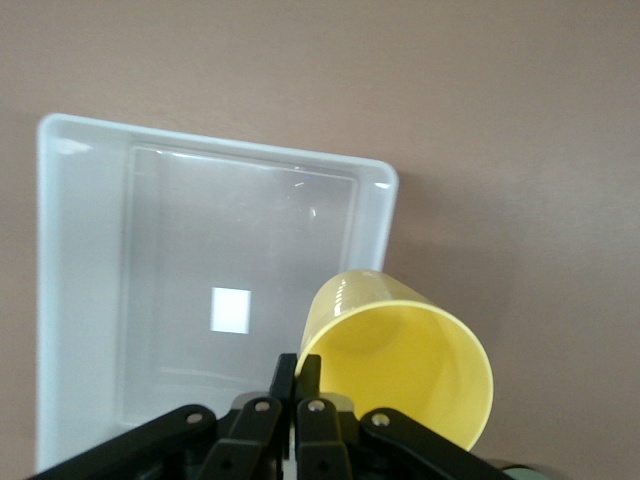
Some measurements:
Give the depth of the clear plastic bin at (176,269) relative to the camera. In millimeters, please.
~377 mm
